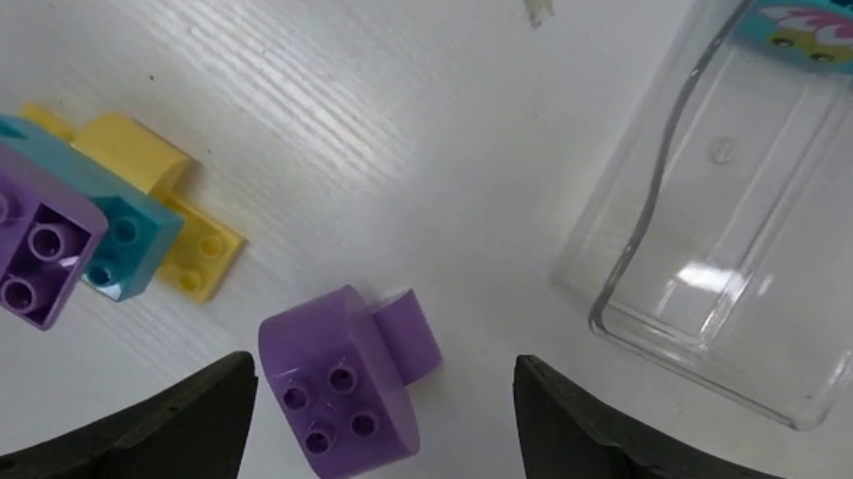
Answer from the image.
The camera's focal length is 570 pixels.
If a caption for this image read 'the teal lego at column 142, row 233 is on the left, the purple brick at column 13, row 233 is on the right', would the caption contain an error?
yes

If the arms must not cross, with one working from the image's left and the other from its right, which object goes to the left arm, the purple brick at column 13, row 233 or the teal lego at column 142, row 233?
the purple brick

